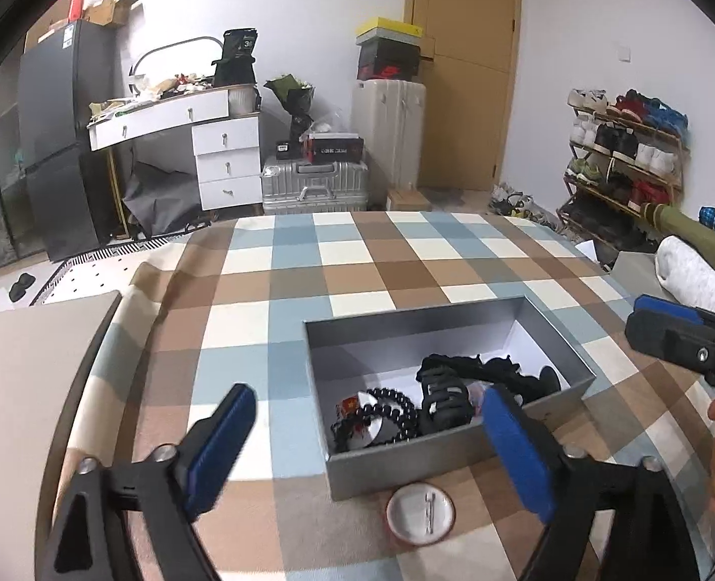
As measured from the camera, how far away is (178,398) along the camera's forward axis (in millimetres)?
205

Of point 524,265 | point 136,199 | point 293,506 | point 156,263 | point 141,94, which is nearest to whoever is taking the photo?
point 293,506

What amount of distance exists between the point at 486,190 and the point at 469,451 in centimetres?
245.3

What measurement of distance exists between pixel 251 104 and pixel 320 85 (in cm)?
51.5

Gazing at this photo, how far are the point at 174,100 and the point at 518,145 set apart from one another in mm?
2188

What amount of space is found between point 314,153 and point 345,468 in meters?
1.308

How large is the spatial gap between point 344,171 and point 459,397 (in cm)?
125.3

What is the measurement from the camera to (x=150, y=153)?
152.2 centimetres

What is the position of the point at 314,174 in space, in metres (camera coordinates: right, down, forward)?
(-0.186, -0.497, 1.261)

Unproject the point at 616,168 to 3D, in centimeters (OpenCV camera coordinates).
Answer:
(127.1, -63.1, 105.0)

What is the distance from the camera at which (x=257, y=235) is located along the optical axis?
44.2cm

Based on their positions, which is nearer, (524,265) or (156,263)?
(156,263)

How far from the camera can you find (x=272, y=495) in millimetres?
154

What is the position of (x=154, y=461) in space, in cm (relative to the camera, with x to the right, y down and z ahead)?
(-5.3, 4.3, 5.8)

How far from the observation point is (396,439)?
17.3 centimetres

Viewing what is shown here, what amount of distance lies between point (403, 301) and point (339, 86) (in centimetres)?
177.3

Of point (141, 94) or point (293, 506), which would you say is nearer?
point (293, 506)

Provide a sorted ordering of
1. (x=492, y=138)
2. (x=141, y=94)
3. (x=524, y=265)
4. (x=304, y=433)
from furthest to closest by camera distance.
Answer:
(x=492, y=138) → (x=141, y=94) → (x=524, y=265) → (x=304, y=433)

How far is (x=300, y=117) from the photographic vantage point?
1.548 m

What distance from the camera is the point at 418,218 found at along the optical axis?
1.715 feet

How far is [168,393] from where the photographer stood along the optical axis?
208mm

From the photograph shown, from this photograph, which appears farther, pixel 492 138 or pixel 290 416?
pixel 492 138

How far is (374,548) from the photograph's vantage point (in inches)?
5.11
